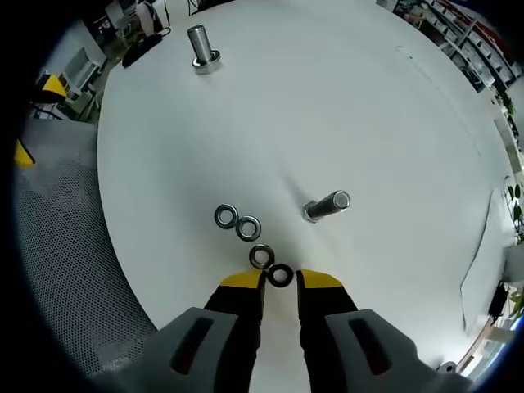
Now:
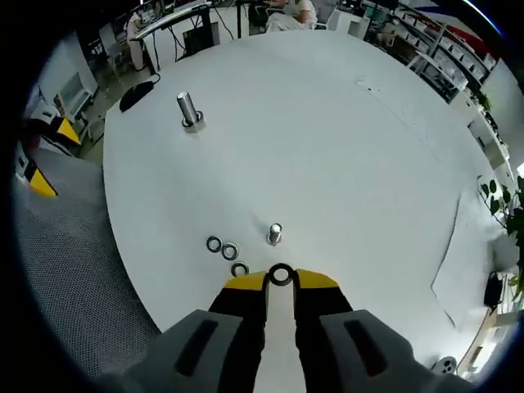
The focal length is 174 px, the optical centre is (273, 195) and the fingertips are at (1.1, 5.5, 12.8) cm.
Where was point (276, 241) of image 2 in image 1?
[315, 217]
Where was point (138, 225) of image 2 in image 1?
[129, 191]
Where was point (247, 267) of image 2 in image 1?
[271, 251]
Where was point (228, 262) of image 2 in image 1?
[245, 243]
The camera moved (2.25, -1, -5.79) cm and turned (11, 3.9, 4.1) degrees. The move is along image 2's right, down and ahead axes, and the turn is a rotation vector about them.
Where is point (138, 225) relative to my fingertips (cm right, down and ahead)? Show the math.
In image 1: (129, 191)
Lens distortion: large, but it has little effect on this depth
Corrected for the turn = (129, 191) rotated by (-11, -3.9, -4.1) degrees = (106, 237)
Disparity in x = 106 - 138 = -32 px
Pixels from centre = 106 - 273 = -167 px
Depth = (focal length * move right - pixels from centre * move ahead) / disparity = (174 * 2.25 - (-167) * (-5.79)) / (-32) = (391.5 - 966.93) / (-32) = -575.43 / (-32) = 18.0 cm
Right of the camera ≈ -18.3 cm
Down from the camera ≈ 4.1 cm
Offset = (right, down, depth) - fingertips = (-18.3, 4.1, 18.0) - (1.1, 5.5, 12.8) = (-19.4, -1.4, 5.2) cm
Between the fingers? no
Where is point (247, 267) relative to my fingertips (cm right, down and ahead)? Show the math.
In image 1: (271, 251)
Lens distortion: too large to triangulate
Depth ≈ 17.7 cm
Right of the camera ≈ -2.9 cm
Down from the camera ≈ 7.9 cm
Offset = (right, down, depth) - fingertips = (-2.9, 7.9, 17.7) - (1.1, 5.5, 12.8) = (-4.0, 2.4, 4.9) cm
Between the fingers? no
